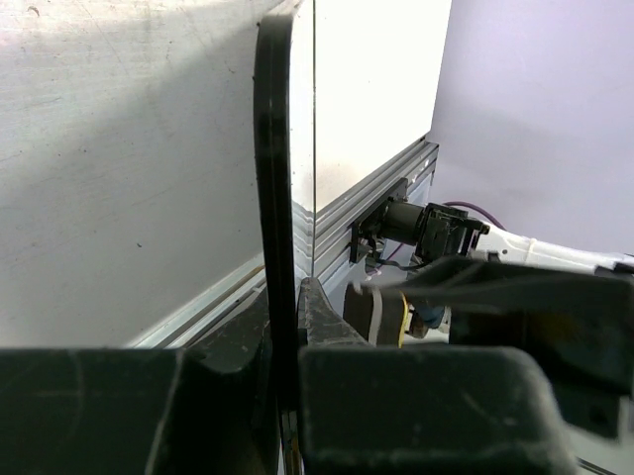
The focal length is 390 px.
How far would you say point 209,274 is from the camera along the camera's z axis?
298 millimetres

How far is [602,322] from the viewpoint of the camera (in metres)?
0.188

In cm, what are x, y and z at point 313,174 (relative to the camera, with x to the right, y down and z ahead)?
(0.4, -6.8, 39.5)

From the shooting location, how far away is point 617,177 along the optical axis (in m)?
0.671

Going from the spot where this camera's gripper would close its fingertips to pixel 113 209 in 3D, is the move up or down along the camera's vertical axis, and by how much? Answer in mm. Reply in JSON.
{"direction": "up", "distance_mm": 34}

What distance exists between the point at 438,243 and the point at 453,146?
1.118ft

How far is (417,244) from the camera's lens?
0.568 metres

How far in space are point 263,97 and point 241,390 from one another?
44mm

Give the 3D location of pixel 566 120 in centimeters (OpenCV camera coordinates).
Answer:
(44.9, -21.2, 67.3)

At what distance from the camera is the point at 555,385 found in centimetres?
19.5

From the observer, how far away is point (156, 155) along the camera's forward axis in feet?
0.738

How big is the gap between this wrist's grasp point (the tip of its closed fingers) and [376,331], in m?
0.063

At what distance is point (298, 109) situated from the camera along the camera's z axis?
337mm

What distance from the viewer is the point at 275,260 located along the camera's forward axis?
0.075 metres

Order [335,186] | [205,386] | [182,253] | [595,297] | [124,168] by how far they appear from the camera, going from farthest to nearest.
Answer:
[335,186], [182,253], [124,168], [595,297], [205,386]

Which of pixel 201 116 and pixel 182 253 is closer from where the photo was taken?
pixel 201 116

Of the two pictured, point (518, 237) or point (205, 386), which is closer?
point (205, 386)

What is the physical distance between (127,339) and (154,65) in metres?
0.165

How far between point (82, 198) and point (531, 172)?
773 mm

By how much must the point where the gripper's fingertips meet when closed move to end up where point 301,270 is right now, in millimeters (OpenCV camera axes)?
(-3, 16, 284)

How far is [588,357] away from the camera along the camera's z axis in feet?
0.624

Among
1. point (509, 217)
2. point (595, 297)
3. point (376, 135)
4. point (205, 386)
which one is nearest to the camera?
point (205, 386)

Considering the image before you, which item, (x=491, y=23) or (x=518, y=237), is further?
(x=491, y=23)

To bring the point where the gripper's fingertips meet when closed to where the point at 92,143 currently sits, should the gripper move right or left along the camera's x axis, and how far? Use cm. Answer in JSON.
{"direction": "left", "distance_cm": 10.2}

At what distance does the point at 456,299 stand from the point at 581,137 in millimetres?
653

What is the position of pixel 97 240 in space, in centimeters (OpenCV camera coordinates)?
(-11.4, 0.0, 20.8)

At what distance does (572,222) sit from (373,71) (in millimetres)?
542
